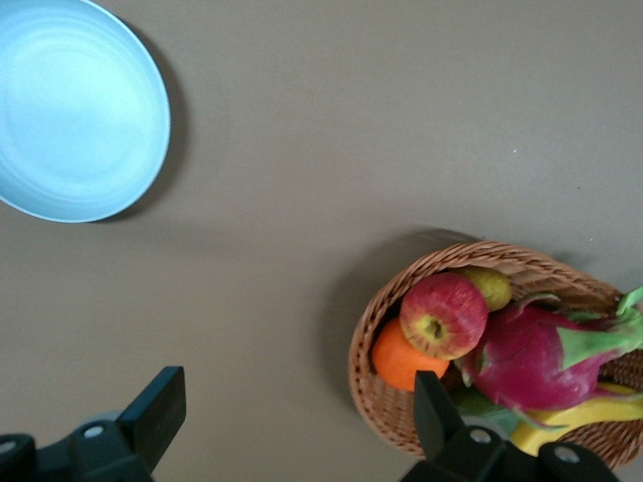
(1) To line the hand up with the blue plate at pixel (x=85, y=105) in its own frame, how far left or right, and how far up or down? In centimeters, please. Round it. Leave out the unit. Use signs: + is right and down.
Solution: [-21, -17]
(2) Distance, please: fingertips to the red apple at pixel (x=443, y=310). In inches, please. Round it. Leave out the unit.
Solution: 7
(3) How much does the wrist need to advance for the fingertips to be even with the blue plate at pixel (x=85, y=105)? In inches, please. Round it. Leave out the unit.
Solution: 8
